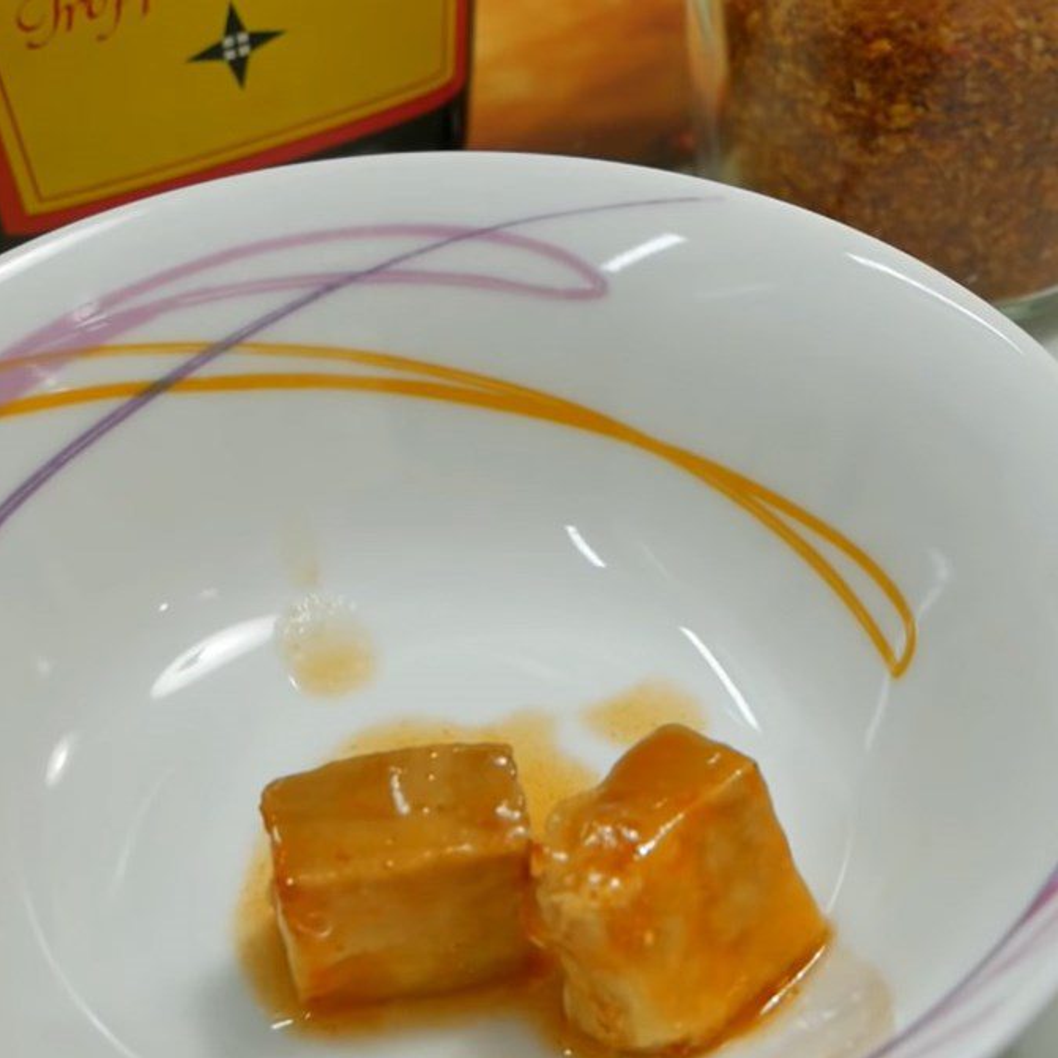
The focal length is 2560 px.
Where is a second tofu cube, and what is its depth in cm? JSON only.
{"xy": [672, 896], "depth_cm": 25.7}
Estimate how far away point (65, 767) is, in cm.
31.0
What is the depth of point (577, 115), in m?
0.38
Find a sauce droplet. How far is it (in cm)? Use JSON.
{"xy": [325, 645], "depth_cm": 32.7}
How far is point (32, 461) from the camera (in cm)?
31.1
